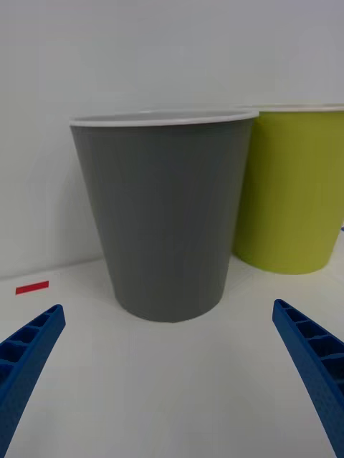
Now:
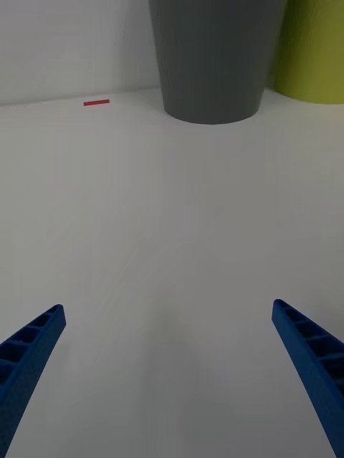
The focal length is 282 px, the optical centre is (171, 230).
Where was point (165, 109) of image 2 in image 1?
[116, 298]
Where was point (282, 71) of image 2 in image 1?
[240, 239]
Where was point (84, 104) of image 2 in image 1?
[16, 290]
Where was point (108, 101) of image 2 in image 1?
[47, 284]
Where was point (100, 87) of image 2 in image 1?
[39, 265]
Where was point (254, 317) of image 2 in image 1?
out of view
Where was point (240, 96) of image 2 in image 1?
[205, 291]
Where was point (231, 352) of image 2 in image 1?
out of view
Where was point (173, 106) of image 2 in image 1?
[125, 301]
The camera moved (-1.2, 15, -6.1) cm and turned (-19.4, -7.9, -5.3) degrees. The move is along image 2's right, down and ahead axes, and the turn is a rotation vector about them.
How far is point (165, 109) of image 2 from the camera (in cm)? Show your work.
In image 1: (116, 298)
Lens distortion: small
With the camera's turn undone = (116, 298) rotated by (19.4, 7.9, 5.3) degrees = (155, 197)
Disparity in y = 197 - 109 = 88 px
Pixels from centre = 197 - 230 = -33 px
Depth = (focal length * move down - pixels from centre * move ahead) / disparity = (282 * 15 - (-33) * (-6.1)) / 88 = (4230 - 201.3) / 88 = 4028.7 / 88 = 45.8 cm
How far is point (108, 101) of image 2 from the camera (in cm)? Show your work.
In image 1: (47, 284)
Lens distortion: small
With the camera's turn undone = (47, 284) rotated by (19.4, 7.9, 5.3) degrees = (91, 178)
Disparity in y = 178 - 101 = 77 px
Pixels from centre = 178 - 230 = -52 px
Depth = (focal length * move down - pixels from centre * move ahead) / disparity = (282 * 15 - (-52) * (-6.1)) / 77 = (4230 - 317.2) / 77 = 3912.8 / 77 = 50.8 cm
